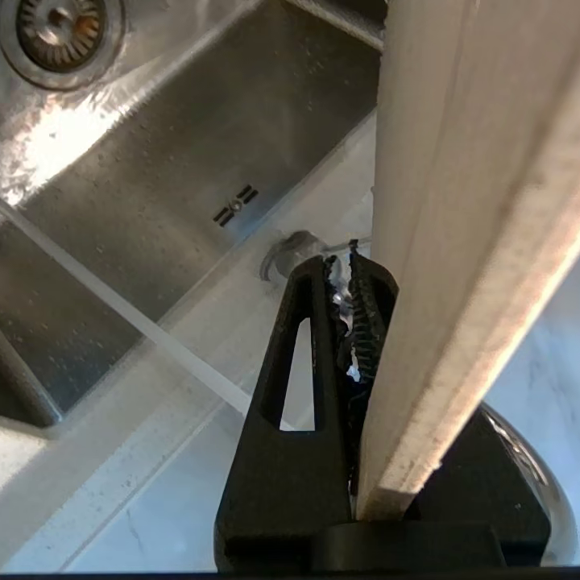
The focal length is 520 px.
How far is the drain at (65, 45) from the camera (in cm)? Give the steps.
Actual span ≈ 10.5 cm
Edges: (1, 45), (119, 45)
Span in the image = 119 − 1 = 118 px
Distance from the camera = focal length × actual span / span in the image = 520 × 10.5 / 118 = 46.3 cm
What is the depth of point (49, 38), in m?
0.436
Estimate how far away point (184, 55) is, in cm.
55.3
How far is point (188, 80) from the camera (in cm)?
54.9
